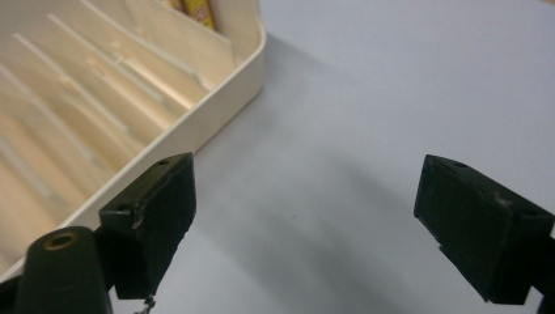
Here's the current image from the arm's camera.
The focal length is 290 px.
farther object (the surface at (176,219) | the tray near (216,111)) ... tray near (216,111)
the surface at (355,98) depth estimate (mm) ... 233
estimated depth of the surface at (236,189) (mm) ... 200
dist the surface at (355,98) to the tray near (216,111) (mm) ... 114
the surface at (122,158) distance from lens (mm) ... 209
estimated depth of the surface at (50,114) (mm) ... 219
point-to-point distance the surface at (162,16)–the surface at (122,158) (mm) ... 113
